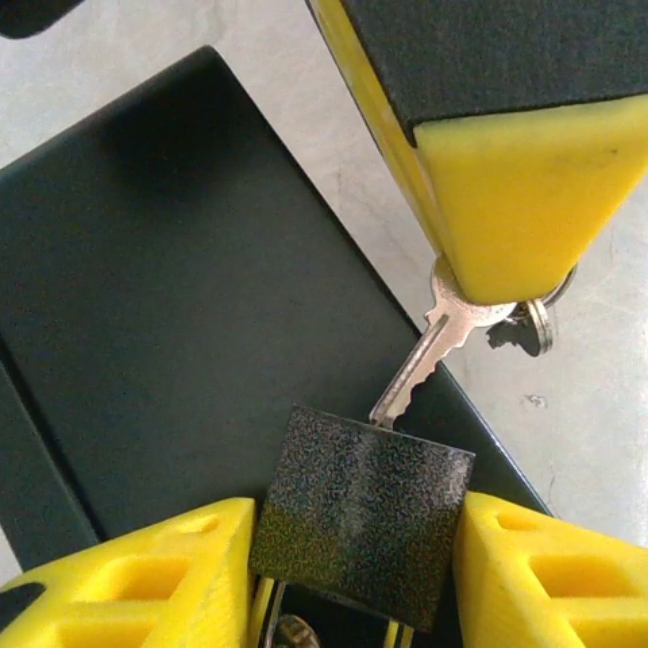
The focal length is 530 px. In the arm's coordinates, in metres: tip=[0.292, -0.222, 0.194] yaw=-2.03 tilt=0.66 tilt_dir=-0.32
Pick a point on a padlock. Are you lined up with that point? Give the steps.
Padlock: at (363, 513)
Where the gripper would land, going straight down: (357, 526)
Offset right in the picture ≈ 0.002 m
Offset up in the picture ≈ 0.004 m
Picture right, in the arm's axes = (cos(yaw), sin(yaw)) = (cos(-2.03), sin(-2.03)) = (-0.443, -0.896)
Picture up, in the arm's axes = (-sin(yaw), cos(yaw)) = (0.896, -0.443)
Move = offset right × picture right + offset up × picture up = 0.002 × (-0.443, -0.896) + 0.004 × (0.896, -0.443) = (0.003, -0.004) m
Target = tip + move = (0.292, -0.222) + (0.003, -0.004) = (0.295, -0.226) m
Length of the move = √(0.003² + (-0.004)²) = 0.005 m
Lined up (within 0.02 m)? 0.005 < 0.02, so yes
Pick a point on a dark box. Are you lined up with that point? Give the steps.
Dark box: at (131, 311)
Where the gripper would land, going straight down: (357, 526)
Offset right in the picture ≈ -0.045 m
Offset up in the picture ≈ 0.040 m
Picture right, in the arm's axes = (cos(yaw), sin(yaw)) = (cos(-2.03), sin(-2.03)) = (-0.443, -0.896)
Picture up, in the arm's axes = (-sin(yaw), cos(yaw)) = (0.896, -0.443)
Move = offset right × picture right + offset up × picture up = -0.045 × (-0.443, -0.896) + 0.040 × (0.896, -0.443) = (0.056, 0.023) m
Target = tip + move = (0.292, -0.222) + (0.056, 0.023) = (0.348, -0.199) m
Length of the move = √(0.056² + 0.023²) = 0.061 m
Lined up (within 0.02 m)? 0.061 ≥ 0.02, so no
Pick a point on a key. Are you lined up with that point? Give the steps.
Key: at (421, 358)
Where the gripper would land, going straight down: (357, 526)
Offset right in the picture ≈ 0.012 m
Offset up in the picture ≈ 0.029 m
Picture right, in the arm's axes = (cos(yaw), sin(yaw)) = (cos(-2.03), sin(-2.03)) = (-0.443, -0.896)
Picture up, in the arm's axes = (-sin(yaw), cos(yaw)) = (0.896, -0.443)
Move = offset right × picture right + offset up × picture up = 0.012 × (-0.443, -0.896) + 0.029 × (0.896, -0.443) = (0.021, -0.024) m
Target = tip + move = (0.292, -0.222) + (0.021, -0.024) = (0.313, -0.246) m
Length of the move = √(0.021² + (-0.024)²) = 0.032 m
Lined up (within 0.02 m)? 0.032 ≥ 0.02, so no
